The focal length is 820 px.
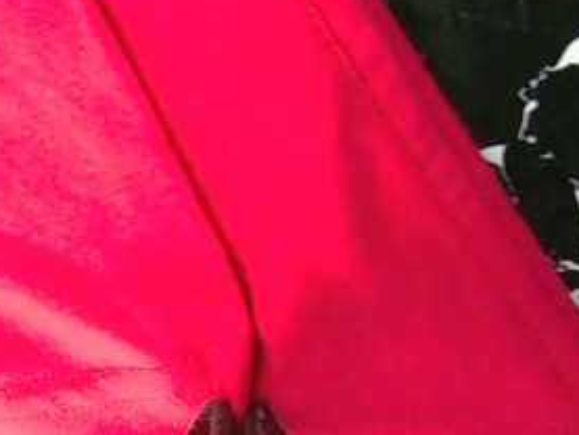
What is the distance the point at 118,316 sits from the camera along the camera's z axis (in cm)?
14.5

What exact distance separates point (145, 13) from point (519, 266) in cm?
6.8

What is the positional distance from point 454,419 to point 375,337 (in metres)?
0.02

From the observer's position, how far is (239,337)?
0.460ft

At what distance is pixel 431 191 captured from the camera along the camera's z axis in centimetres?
12.4

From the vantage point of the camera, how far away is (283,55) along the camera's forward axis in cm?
12.2

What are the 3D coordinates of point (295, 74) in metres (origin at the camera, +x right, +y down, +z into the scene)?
(0.001, -0.020, 0.122)

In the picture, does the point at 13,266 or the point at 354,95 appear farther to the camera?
the point at 13,266

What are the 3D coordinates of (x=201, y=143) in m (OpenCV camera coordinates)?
(-0.014, -0.011, 0.131)

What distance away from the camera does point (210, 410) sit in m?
0.13

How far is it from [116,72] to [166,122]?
1.1cm

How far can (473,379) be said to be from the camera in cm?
13.2

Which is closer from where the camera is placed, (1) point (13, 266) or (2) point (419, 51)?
(2) point (419, 51)

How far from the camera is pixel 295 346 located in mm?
137

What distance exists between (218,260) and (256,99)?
2.8 cm

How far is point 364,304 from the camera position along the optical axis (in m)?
0.13

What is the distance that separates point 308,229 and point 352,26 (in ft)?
0.10

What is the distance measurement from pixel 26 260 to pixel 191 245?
0.107 ft

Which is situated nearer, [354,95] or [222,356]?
[354,95]

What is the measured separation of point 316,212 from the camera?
12.8cm

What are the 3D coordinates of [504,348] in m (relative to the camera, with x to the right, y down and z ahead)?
(0.034, 0.021, 0.129)
